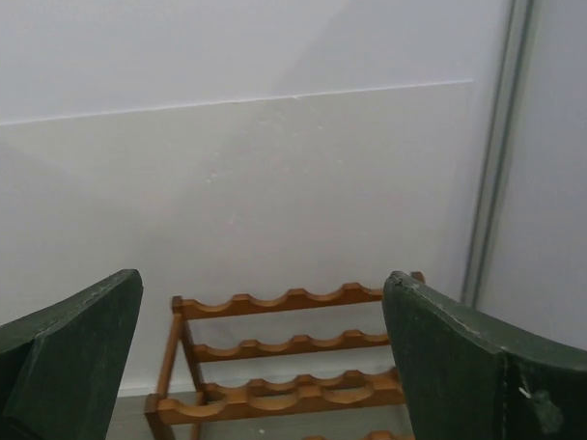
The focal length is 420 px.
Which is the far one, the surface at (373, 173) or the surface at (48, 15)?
surface at (373, 173)

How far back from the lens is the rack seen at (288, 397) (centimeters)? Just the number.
53.9

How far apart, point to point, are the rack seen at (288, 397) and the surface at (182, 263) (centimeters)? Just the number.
32.1

